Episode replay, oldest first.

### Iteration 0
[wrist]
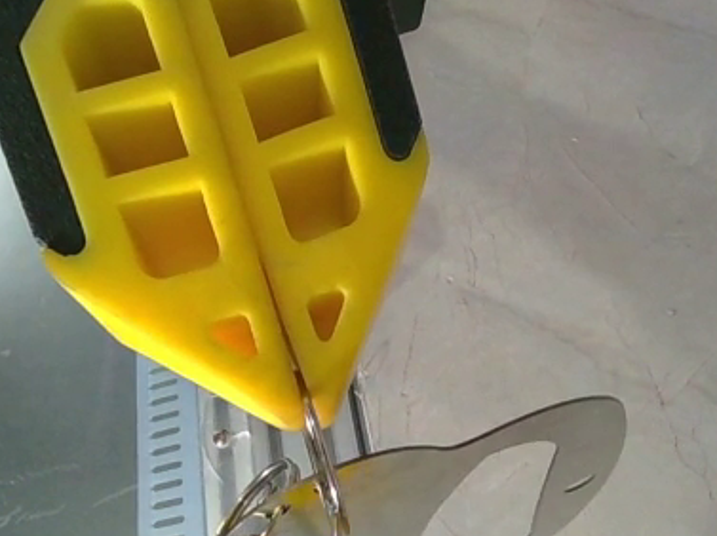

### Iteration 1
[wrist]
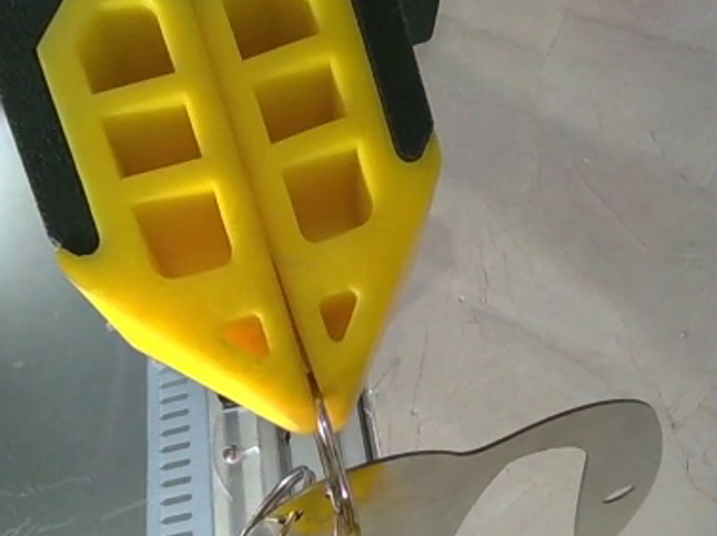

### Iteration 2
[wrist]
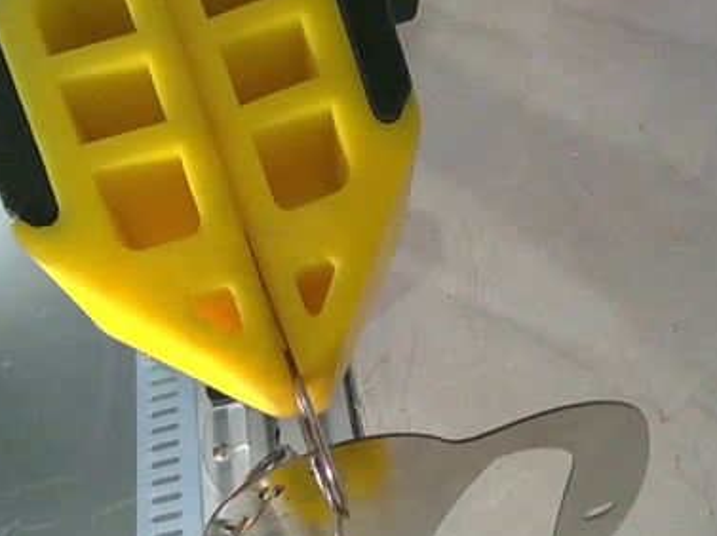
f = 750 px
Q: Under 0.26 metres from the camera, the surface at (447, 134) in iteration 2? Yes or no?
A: no
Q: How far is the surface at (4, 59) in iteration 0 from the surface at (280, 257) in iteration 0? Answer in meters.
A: 0.041 metres

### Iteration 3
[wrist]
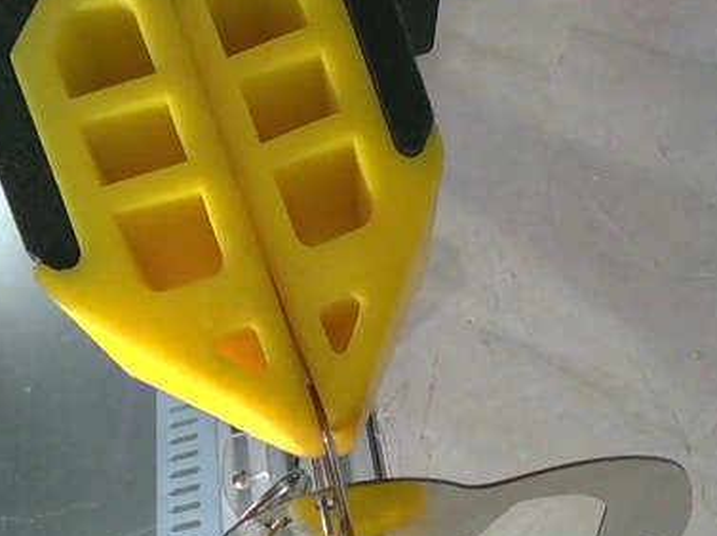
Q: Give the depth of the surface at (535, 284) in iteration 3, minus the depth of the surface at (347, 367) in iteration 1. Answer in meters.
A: 0.354 metres
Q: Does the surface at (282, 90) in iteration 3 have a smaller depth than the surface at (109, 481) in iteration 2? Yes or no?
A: yes
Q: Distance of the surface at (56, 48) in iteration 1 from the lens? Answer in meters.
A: 0.093 metres
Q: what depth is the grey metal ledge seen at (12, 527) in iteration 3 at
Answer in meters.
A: 0.433 metres
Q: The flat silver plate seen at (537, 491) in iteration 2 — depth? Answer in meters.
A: 0.370 metres
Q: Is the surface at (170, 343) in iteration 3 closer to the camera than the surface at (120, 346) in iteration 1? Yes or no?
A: yes
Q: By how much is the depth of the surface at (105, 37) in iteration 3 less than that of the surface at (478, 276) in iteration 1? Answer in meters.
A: 0.368 metres
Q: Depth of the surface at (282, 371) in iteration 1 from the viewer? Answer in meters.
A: 0.094 metres
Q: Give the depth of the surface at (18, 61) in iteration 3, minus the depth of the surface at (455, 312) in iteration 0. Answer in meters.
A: -0.352 metres
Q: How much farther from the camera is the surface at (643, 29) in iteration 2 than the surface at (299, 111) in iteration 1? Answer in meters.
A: 0.441 metres
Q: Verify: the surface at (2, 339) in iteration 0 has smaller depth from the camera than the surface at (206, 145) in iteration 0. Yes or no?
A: no
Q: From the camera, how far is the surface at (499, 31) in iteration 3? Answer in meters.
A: 0.595 metres
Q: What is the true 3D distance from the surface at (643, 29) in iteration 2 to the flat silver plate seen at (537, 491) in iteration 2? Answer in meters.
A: 0.344 metres
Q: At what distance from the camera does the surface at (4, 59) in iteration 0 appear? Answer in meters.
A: 0.090 metres
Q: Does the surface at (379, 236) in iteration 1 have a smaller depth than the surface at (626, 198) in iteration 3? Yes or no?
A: yes
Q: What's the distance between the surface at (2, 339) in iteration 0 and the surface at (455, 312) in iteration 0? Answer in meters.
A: 0.308 metres
